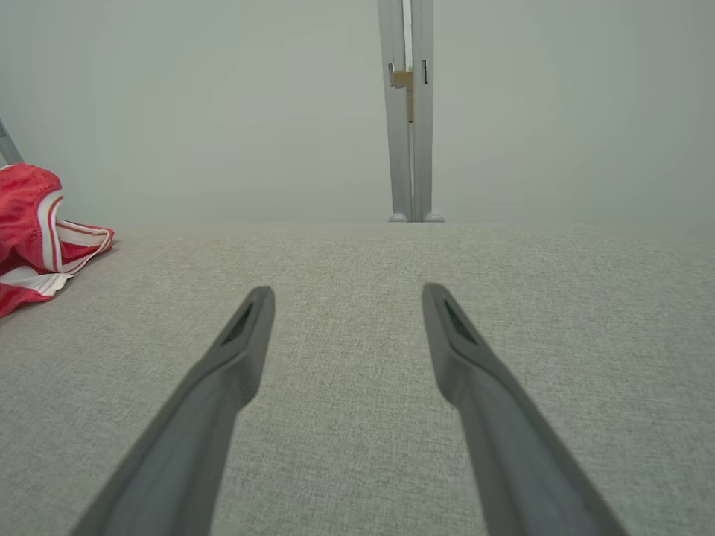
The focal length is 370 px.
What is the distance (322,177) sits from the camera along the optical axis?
71.6 centimetres

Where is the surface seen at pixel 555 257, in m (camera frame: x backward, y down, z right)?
(-0.317, -0.008, 0.165)

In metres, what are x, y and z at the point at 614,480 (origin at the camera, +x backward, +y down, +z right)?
(-0.168, 0.095, 0.115)

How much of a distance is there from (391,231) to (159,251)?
26.6 cm

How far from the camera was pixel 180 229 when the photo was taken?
46.5 cm

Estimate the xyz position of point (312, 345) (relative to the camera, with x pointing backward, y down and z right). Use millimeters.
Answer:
(-253, 54, -31)

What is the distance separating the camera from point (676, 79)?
19.97 inches

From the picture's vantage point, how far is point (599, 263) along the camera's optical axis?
0.307 meters

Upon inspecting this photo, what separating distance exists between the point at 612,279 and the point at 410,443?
20.6 centimetres

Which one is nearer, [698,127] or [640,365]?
[640,365]

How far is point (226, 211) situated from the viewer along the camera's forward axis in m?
0.817

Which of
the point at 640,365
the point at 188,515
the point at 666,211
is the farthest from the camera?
the point at 666,211

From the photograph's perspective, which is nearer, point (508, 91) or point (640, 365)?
point (640, 365)

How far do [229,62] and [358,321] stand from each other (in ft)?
1.951

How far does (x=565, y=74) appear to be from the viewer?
53.7cm

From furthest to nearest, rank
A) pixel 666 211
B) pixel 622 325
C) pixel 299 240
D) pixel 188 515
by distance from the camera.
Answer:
pixel 666 211
pixel 299 240
pixel 622 325
pixel 188 515

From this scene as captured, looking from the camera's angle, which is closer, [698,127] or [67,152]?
[698,127]

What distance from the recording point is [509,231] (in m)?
0.371

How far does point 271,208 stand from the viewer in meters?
0.783

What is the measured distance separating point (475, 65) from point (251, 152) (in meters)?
0.428

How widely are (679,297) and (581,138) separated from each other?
0.399 m

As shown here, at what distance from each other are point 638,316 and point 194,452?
0.284 metres

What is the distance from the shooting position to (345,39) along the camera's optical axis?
0.577 m
